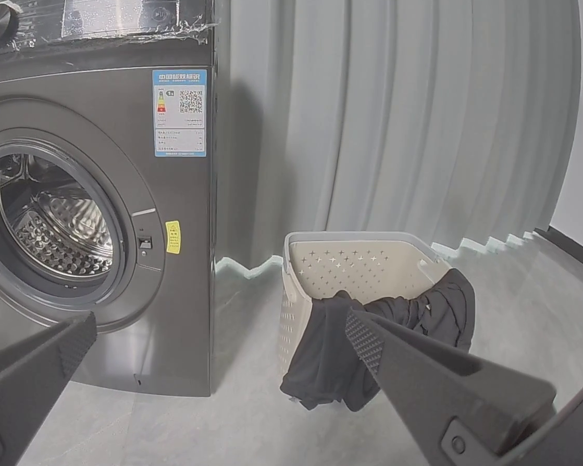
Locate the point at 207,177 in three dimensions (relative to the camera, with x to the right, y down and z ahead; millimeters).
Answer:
(-108, -71, 337)

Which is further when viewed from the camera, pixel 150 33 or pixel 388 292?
pixel 388 292

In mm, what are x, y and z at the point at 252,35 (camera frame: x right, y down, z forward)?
(-90, -605, 691)

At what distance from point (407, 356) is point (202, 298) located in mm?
403

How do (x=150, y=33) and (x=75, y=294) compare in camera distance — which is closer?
(x=150, y=33)

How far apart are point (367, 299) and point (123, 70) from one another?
0.85m

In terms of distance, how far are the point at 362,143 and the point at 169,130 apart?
0.82m

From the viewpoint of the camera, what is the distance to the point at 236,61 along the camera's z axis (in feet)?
2.45

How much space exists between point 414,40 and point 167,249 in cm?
108.1

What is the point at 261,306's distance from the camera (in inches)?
37.15

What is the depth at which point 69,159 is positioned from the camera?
278 millimetres

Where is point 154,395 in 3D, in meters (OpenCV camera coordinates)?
(-0.309, 0.425, 0.583)

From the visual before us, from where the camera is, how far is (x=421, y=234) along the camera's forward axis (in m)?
1.27

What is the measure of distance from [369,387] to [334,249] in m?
0.34

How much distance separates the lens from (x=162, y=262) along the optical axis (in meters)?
0.39

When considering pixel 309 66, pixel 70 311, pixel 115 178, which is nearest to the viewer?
pixel 115 178

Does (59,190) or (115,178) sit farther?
(59,190)

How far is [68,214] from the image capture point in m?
0.57

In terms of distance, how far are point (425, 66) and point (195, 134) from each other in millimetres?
975

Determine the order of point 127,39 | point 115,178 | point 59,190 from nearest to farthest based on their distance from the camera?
point 127,39 → point 115,178 → point 59,190

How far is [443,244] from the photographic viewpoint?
1.39 meters

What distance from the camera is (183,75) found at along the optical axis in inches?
10.35

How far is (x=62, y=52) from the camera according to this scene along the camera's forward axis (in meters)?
0.20
